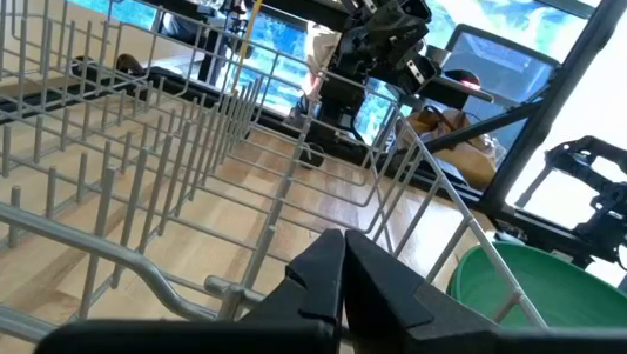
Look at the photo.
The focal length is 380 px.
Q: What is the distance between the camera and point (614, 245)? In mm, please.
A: Roughly 661 mm from the viewpoint.
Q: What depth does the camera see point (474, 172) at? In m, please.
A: I'd estimate 0.798 m.
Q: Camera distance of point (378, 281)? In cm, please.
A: Point (378, 281) sits about 7.2 cm away.
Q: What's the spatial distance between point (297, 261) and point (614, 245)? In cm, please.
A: Roughly 78.1 cm in a straight line.
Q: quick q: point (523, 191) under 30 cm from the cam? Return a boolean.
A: false
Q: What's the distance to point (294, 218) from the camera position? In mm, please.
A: 413 mm or so.
